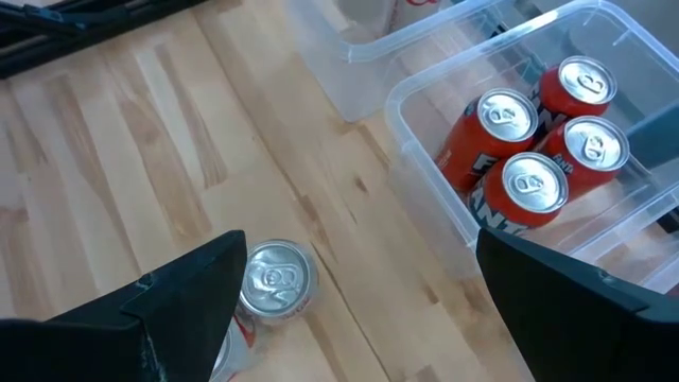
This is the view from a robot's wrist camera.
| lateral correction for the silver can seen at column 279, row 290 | left |
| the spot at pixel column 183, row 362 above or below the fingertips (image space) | below |
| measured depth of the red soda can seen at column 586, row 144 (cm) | 29.5 |
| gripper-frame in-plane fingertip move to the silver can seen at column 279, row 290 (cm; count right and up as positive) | -5.4, -10.1 |
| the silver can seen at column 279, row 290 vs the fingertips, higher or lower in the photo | lower |
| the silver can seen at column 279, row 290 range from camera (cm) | 25.1 |
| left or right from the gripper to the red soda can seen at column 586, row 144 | right |
